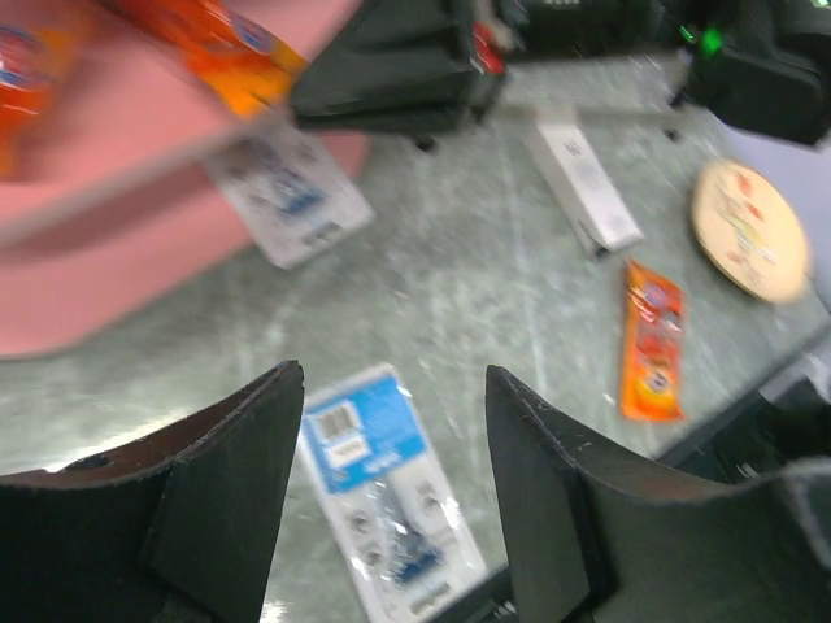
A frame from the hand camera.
<question>Operator check: the orange snack packet @ 249,68 left or right of TCP?</question>
<answer>left</answer>
